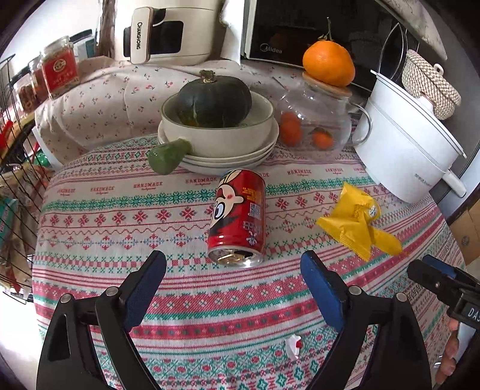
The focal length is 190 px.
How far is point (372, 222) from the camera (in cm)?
23.1
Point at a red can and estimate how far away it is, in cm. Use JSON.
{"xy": [235, 241], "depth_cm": 15.0}
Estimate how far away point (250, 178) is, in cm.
18.9
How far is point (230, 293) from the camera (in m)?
0.164
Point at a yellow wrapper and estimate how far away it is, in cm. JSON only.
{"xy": [355, 209], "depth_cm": 20.8}
